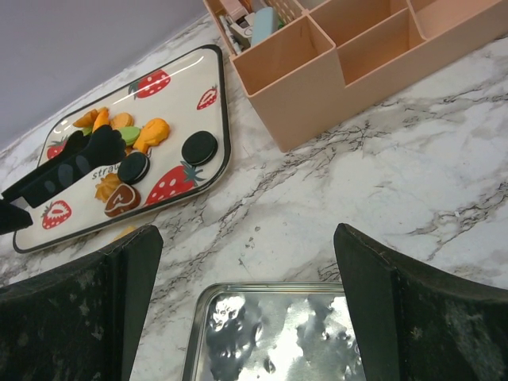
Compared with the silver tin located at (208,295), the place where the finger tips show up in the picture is higher.
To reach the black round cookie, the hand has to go left.
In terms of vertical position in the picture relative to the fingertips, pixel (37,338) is further down.
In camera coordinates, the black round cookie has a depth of 408 mm.
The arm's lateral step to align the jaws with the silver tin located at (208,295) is 39 mm to the left.
